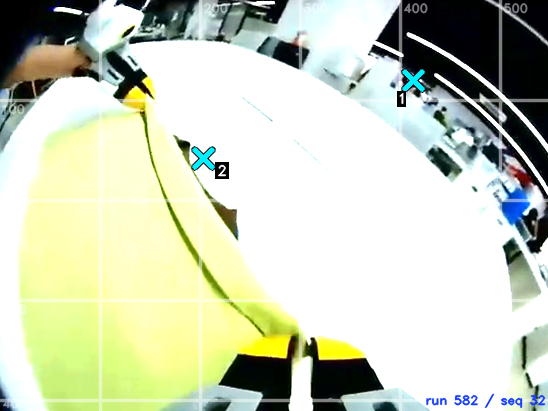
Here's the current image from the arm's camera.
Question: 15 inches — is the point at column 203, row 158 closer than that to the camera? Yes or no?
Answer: Yes.

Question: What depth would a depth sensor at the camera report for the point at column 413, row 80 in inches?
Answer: ~141.2 inches.

